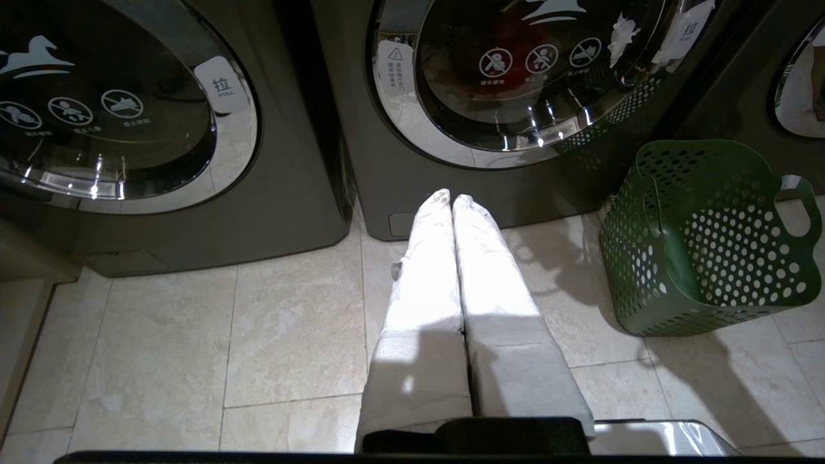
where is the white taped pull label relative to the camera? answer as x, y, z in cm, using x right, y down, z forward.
[-27.8, -23.0, 62.8]
